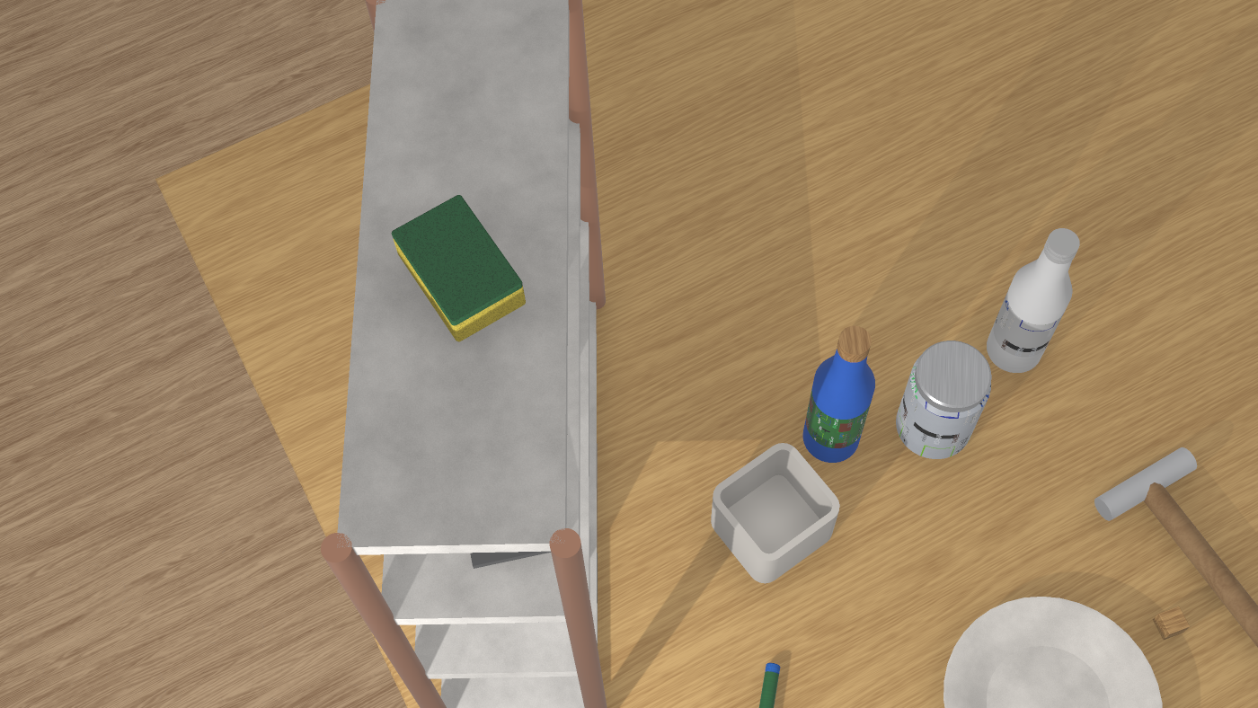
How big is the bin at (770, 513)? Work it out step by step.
Actual size ~ 11.5 cm
Edge pixels: (727, 546), (819, 477)
Apparent size = sqrt((819 - 727)**2 + (546 - 477)**2) = 115 px
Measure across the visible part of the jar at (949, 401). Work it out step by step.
Actual size ~ 7.8 cm
Edge pixels: (906, 387), (981, 412)
Apparent size = sqrt((981 - 906)**2 + (412 - 387)**2) = 79 px
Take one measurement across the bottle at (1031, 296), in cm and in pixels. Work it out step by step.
Actual size ~ 5.8 cm
Edge pixels: (1010, 286), (1063, 313)
Apparent size = sqrt((1063 - 1010)**2 + (313 - 286)**2) = 59 px
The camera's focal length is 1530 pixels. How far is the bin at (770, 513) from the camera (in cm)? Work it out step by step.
Depth = focal length * actual size / apparent size = 1530 * 11.5 / 115 = 153.0 cm
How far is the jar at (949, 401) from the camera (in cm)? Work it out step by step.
Depth = focal length * actual size / apparent size = 1530 * 7.8 / 79 = 151.1 cm
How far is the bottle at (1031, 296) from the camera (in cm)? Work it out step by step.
Depth = focal length * actual size / apparent size = 1530 * 5.8 / 59 = 150.4 cm
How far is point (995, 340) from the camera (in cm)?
162.9
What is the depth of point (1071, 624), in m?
1.51
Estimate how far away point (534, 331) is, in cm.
108.9
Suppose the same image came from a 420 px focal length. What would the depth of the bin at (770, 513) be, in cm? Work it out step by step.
Depth = focal length * actual size / apparent size = 420 * 11.5 / 115 = 42.0 cm
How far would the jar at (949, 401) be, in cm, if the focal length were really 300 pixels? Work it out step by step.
Depth = focal length * actual size / apparent size = 300 * 7.8 / 79 = 29.6 cm
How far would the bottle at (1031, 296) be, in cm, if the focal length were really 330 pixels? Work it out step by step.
Depth = focal length * actual size / apparent size = 330 * 5.8 / 59 = 32.4 cm
